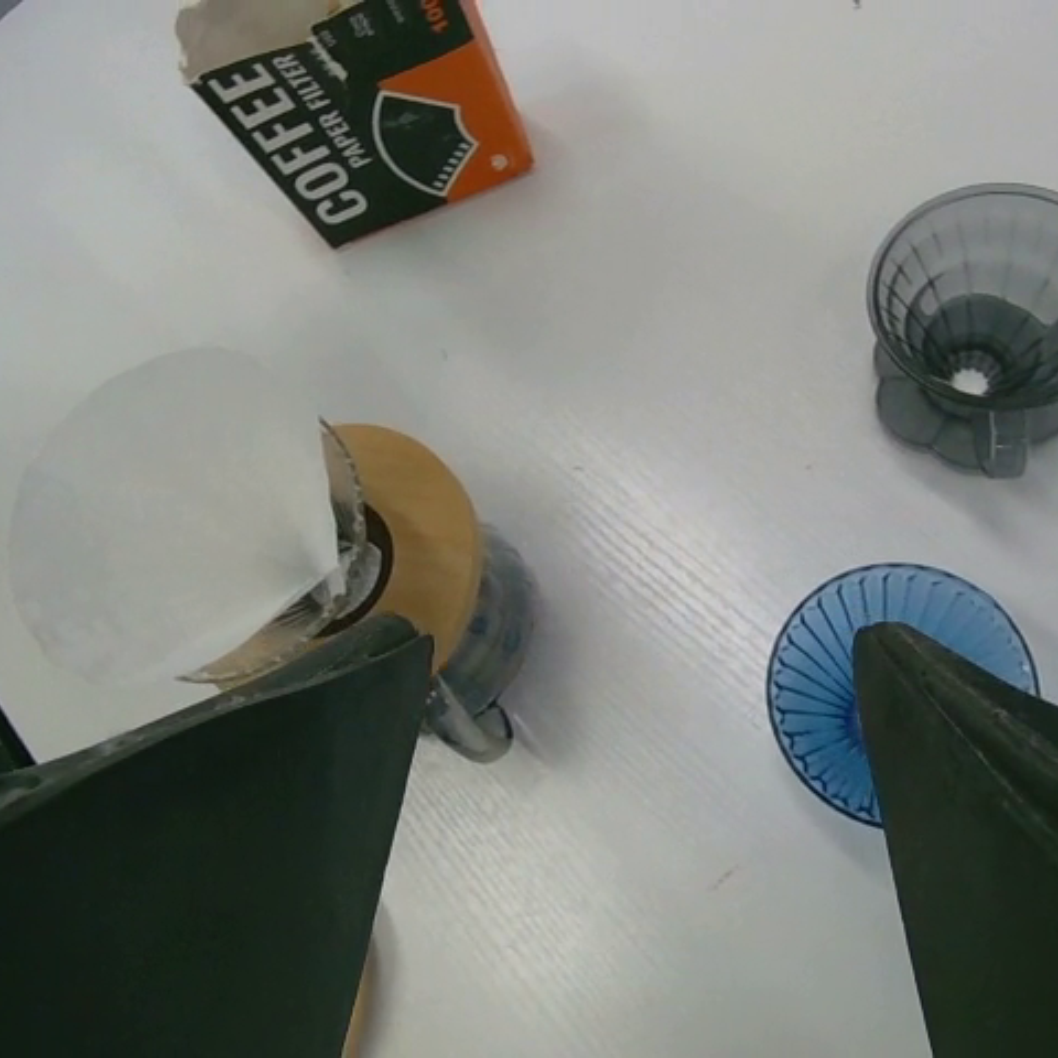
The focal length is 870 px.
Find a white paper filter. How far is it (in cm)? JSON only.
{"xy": [170, 516], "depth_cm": 25.2}
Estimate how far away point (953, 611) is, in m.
0.323
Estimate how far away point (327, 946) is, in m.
0.105
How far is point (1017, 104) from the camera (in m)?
0.471
